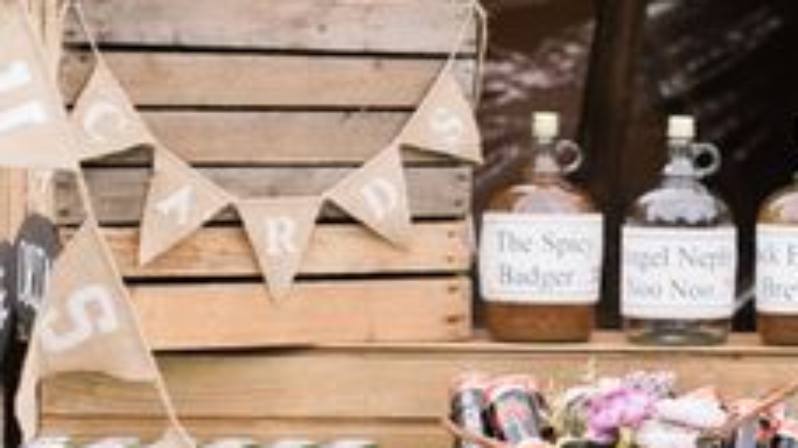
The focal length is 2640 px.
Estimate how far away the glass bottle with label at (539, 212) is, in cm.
285.5
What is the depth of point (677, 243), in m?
2.87
